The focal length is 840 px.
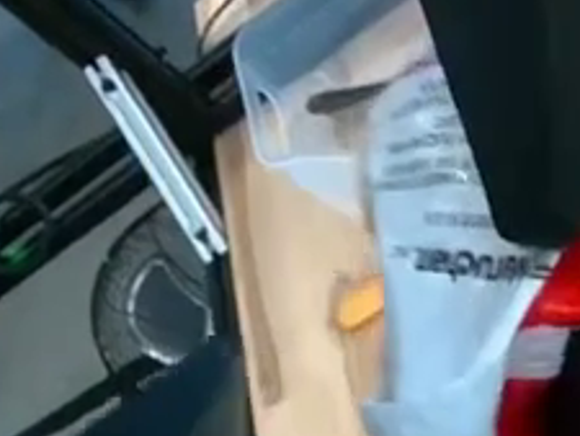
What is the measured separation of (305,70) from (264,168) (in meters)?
0.071

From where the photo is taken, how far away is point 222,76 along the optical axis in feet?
2.116

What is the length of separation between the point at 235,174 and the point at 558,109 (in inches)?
20.21

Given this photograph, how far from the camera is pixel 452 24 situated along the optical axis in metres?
0.093

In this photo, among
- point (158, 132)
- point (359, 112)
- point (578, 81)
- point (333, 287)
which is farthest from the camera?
point (158, 132)

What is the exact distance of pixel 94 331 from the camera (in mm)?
1236

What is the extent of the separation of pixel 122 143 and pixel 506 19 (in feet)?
2.033

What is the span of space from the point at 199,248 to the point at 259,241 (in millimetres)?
49

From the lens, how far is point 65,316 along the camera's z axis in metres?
2.224

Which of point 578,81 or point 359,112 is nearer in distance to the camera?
point 578,81

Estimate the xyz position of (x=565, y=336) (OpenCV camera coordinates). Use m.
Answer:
(0.032, 0.014, 0.095)

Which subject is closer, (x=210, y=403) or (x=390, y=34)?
(x=210, y=403)

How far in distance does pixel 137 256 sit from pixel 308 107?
68.5cm

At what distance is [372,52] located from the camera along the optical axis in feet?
1.809

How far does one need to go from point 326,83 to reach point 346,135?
0.178 ft

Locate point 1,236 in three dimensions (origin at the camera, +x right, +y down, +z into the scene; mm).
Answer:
(-240, 15, 713)

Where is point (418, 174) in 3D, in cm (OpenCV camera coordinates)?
(1.7, -0.6, 10.8)

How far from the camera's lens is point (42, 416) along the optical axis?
6.749ft

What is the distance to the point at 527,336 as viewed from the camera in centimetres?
9.5

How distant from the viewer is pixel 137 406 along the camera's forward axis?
0.275 feet

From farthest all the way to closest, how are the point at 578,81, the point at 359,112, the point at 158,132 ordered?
the point at 158,132
the point at 359,112
the point at 578,81

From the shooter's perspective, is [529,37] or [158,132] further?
[158,132]

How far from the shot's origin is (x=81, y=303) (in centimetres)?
220.4
